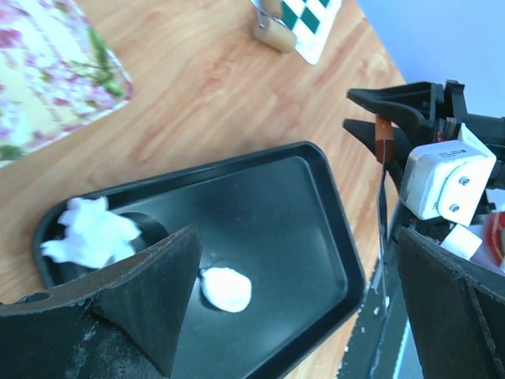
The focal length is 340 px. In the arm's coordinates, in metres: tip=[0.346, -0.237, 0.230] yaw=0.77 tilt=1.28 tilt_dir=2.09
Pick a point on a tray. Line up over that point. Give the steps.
Tray: pixel (260, 201)
Where the gripper would land: (143, 263)
Error right in the picture ≈ 0.127 m
Error up in the picture ≈ 0.083 m
Picture right, in the arm's axes = (cos(yaw), sin(yaw)) = (cos(0.77), sin(0.77)) = (0.718, 0.696)
Picture up, in the arm's axes = (-sin(yaw), cos(yaw)) = (-0.696, 0.718)
Move = error right × picture right + error up × picture up = 0.127 × (0.718, 0.696) + 0.083 × (-0.696, 0.718) = (0.033, 0.148) m
Goal = tip + move = (0.346, -0.237) + (0.033, 0.148) = (0.379, -0.089) m
Distance to move = √(0.033² + 0.148²) = 0.152 m
Lined up before the move (within 0.02 m)? 0.152 ≥ 0.02, so no
